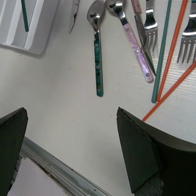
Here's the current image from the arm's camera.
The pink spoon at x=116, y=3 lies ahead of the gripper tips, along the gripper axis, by 263 mm.
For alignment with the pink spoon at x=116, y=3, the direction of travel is right.
